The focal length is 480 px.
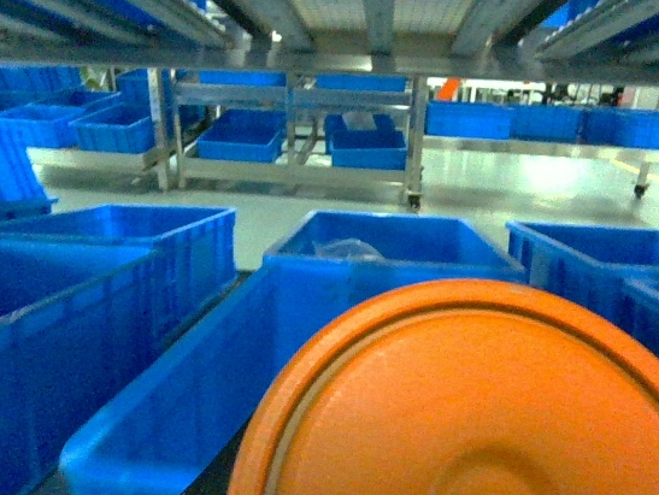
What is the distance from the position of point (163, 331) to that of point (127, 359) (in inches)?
5.62

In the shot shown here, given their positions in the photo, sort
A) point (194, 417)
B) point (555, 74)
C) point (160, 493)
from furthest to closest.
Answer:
point (555, 74)
point (194, 417)
point (160, 493)

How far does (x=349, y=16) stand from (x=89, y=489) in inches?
30.12

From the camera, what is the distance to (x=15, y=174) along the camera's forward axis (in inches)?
41.64

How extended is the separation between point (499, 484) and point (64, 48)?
1116 mm

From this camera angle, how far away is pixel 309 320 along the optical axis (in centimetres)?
62.9

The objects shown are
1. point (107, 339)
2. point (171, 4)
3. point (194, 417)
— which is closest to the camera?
point (194, 417)

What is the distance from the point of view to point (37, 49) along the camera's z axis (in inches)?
38.60

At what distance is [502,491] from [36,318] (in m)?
0.43

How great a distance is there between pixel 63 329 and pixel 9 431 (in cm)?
10.1

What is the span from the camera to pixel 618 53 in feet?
2.80

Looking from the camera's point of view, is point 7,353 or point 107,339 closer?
point 7,353

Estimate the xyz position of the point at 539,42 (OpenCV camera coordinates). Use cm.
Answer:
(38.8, -37.9, 88.6)

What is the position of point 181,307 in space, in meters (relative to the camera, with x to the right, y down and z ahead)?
(-0.248, 0.102, 0.814)

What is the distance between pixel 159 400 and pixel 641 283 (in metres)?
0.57

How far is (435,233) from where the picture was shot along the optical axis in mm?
1067

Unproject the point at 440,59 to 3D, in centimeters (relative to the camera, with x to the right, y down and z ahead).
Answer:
(20.7, -35.1, 90.3)

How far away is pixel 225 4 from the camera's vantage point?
0.73 m

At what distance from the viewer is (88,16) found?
2.471 ft

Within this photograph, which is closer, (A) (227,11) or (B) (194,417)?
(B) (194,417)

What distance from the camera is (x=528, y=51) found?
2.911ft

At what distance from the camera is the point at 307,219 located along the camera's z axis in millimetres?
975

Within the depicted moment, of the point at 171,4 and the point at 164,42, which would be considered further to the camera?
the point at 164,42
